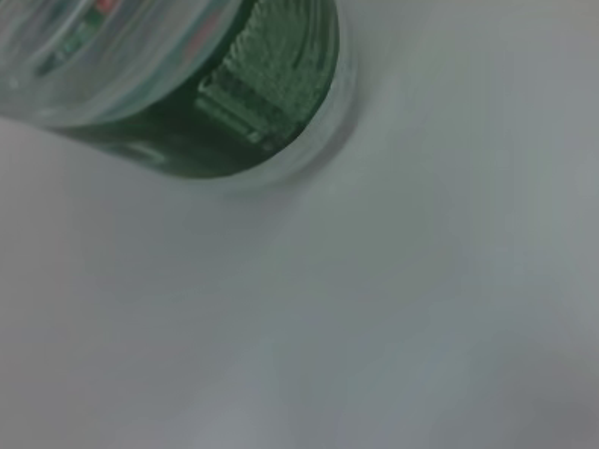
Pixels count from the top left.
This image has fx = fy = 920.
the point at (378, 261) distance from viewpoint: 210 mm
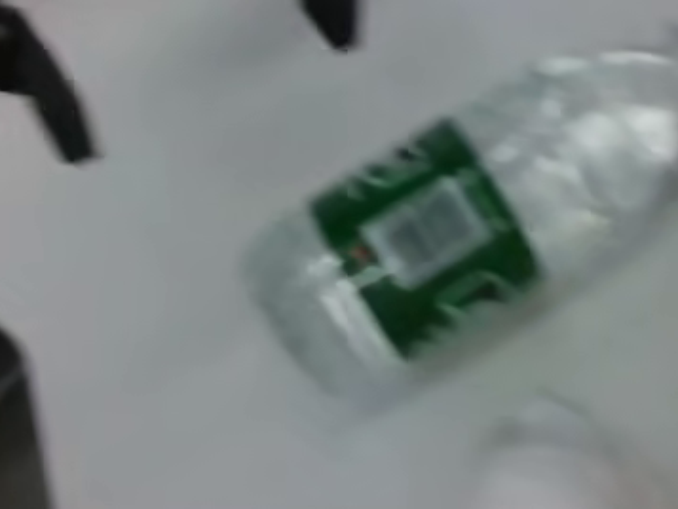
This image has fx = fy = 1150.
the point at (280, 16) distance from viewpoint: 501 mm
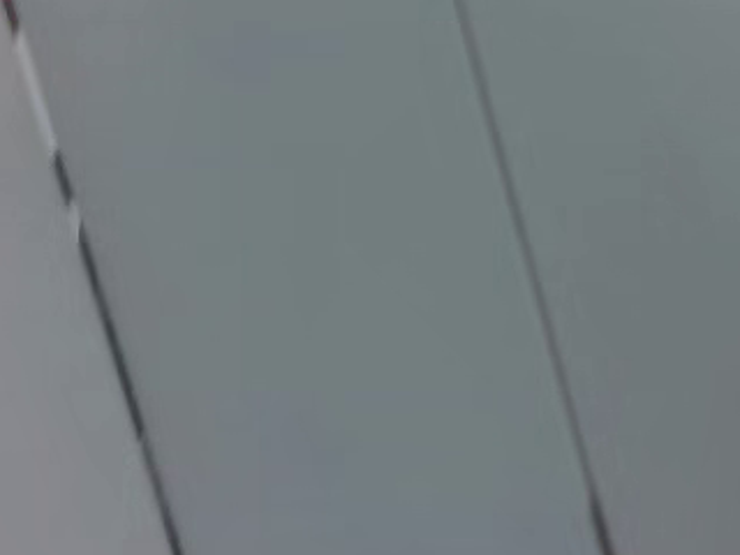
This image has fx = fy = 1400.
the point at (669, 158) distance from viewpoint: 460 mm
